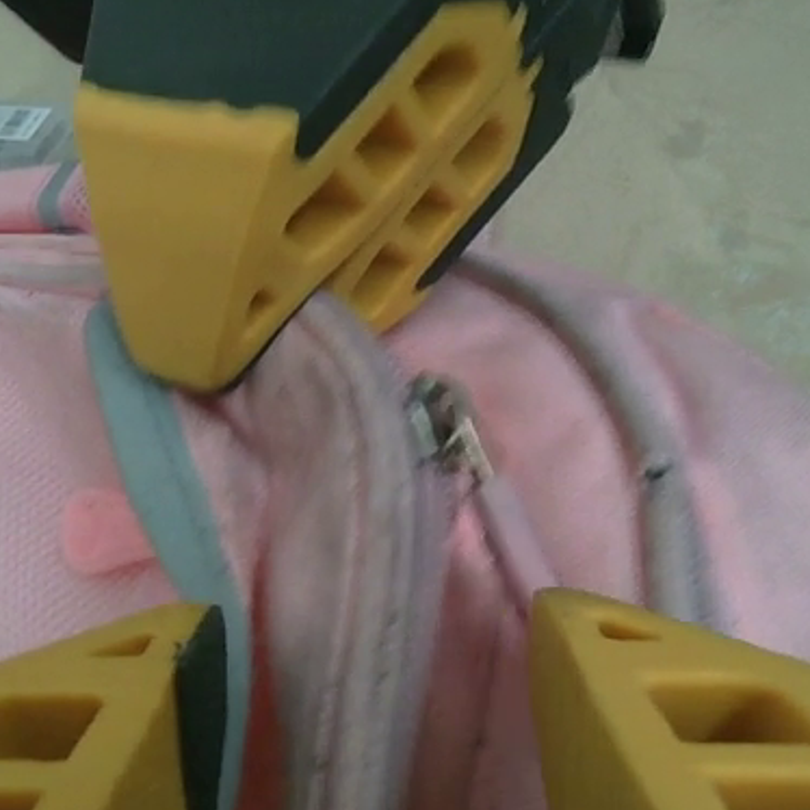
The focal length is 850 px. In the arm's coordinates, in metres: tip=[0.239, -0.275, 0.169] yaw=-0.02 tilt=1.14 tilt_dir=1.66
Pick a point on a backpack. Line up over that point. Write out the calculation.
Backpack: at (384, 510)
Where the gripper would land: (387, 655)
Gap right in the picture ≈ 0.002 m
Gap up in the picture ≈ 0.015 m
Picture right, in the arm's axes = (cos(yaw), sin(yaw)) = (cos(-0.02), sin(-0.02)) = (1.000, -0.020)
Picture up, in the arm's axes = (-sin(yaw), cos(yaw)) = (0.020, 1.000)
Move = gap right · picture right + gap up · picture up = 0.002 · (1.000, -0.020) + 0.015 · (0.020, 1.000) = (0.002, 0.015) m
Goal = tip + move = (0.239, -0.275) + (0.002, 0.015) = (0.241, -0.260) m
Length of the move = √(0.002² + 0.015²) = 0.015 m
Already lined up (within 0.02 m)? 0.015 < 0.02, so yes
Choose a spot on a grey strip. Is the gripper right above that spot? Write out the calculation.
Grey strip: at (167, 494)
Where the gripper would land: (387, 655)
Gap right in the picture ≈ -0.029 m
Gap up in the picture ≈ 0.022 m
Picture right, in the arm's axes = (cos(yaw), sin(yaw)) = (cos(-0.02), sin(-0.02)) = (1.000, -0.020)
Picture up, in the arm's axes = (-sin(yaw), cos(yaw)) = (0.020, 1.000)
Move = gap right · picture right + gap up · picture up = -0.029 · (1.000, -0.020) + 0.022 · (0.020, 1.000) = (-0.029, 0.023) m
Goal = tip + move = (0.239, -0.275) + (-0.029, 0.023) = (0.210, -0.252) m
Length of the move = √((-0.029)² + 0.023²) = 0.037 m
Lined up (within 0.02 m)? 0.037 ≥ 0.02, so no
